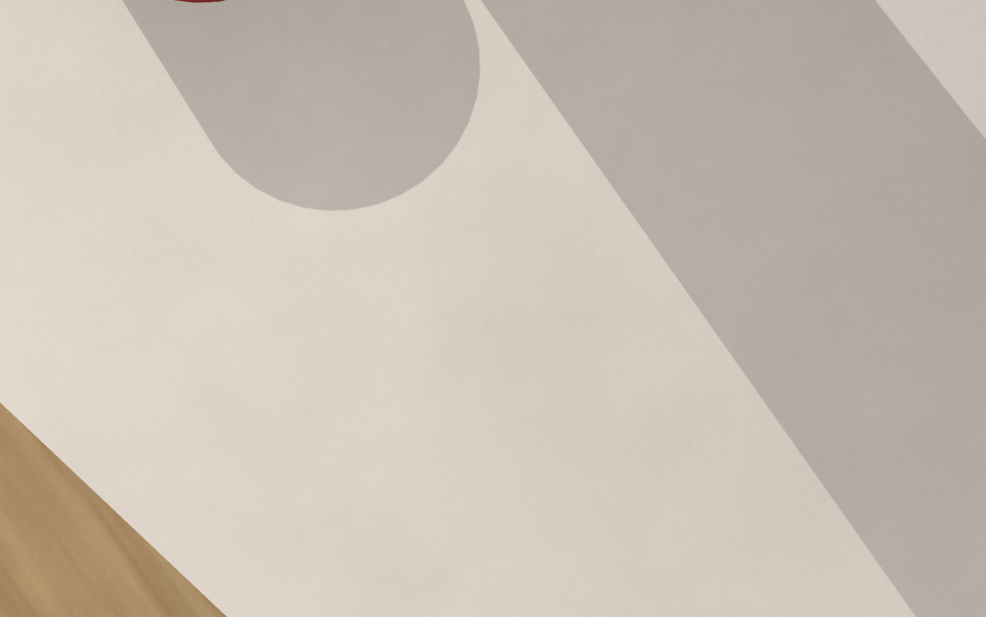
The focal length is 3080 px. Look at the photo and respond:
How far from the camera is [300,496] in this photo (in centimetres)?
64.9

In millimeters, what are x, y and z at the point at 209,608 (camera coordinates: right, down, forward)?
(-83, 88, 903)

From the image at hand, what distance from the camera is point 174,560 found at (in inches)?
25.51

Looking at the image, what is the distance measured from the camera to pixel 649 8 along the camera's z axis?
660 mm

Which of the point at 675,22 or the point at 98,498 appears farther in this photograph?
the point at 98,498

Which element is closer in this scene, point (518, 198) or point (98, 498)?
point (518, 198)

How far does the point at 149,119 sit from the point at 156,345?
0.048 meters

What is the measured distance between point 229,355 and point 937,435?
5.93 inches

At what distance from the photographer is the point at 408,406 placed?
0.651m

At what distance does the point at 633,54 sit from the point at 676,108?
1.5cm

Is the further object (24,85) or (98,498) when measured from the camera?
(98,498)

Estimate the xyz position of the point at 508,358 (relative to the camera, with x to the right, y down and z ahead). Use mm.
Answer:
(3, 11, 652)

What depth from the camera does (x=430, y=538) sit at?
0.648 m

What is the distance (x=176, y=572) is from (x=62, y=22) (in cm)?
28.1

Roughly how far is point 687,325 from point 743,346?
13 millimetres

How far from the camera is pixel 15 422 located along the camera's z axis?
90.8cm

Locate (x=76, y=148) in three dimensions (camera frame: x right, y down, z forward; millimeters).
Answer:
(-89, -34, 657)

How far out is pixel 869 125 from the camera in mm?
657

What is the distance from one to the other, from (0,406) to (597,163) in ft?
1.013

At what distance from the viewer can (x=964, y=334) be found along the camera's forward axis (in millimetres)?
653

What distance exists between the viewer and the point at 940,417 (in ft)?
2.136
